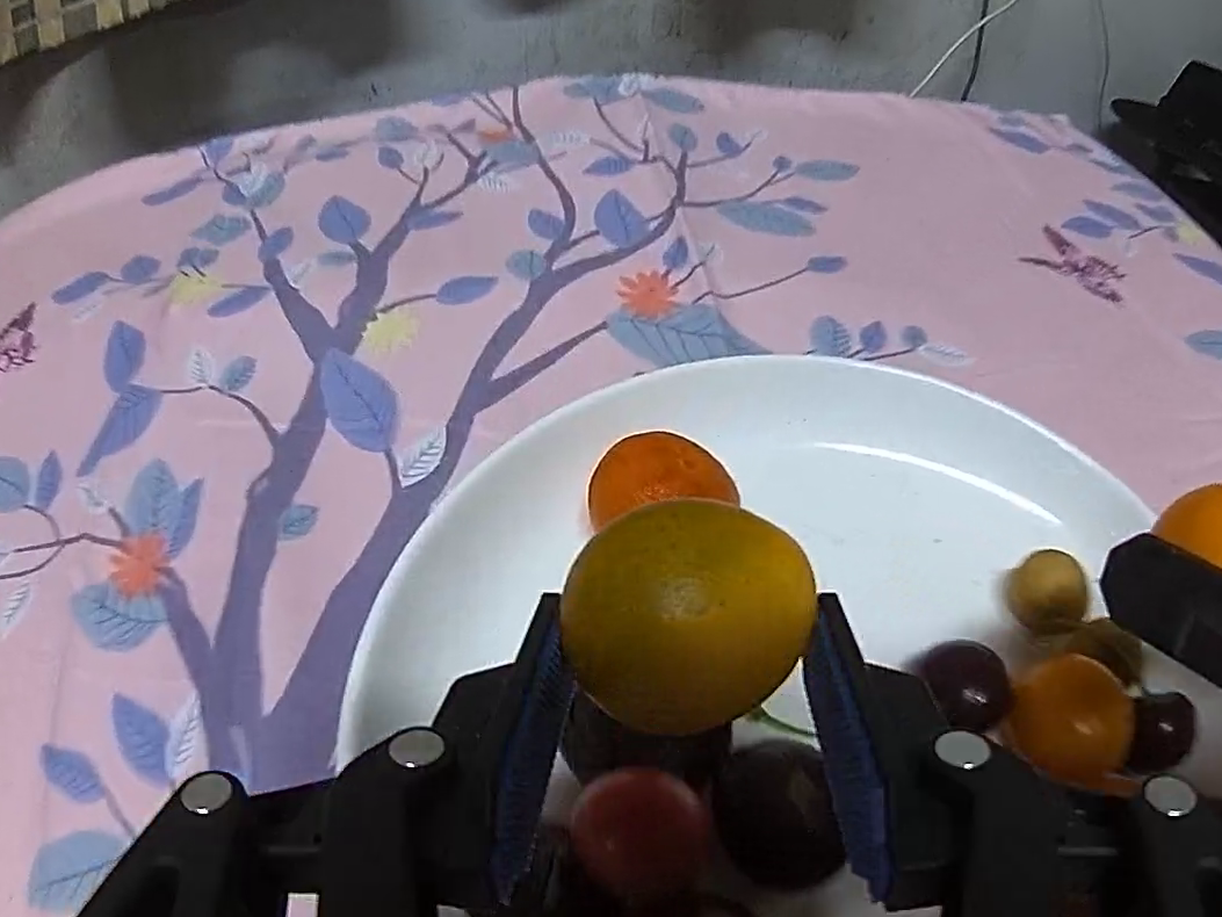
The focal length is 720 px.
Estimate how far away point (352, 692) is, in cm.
14.8
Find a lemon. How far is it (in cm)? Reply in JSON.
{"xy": [686, 605], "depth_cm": 9.8}
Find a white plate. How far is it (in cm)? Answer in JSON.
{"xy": [912, 489], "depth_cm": 23.7}
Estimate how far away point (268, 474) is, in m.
0.224
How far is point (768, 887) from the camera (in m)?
0.138
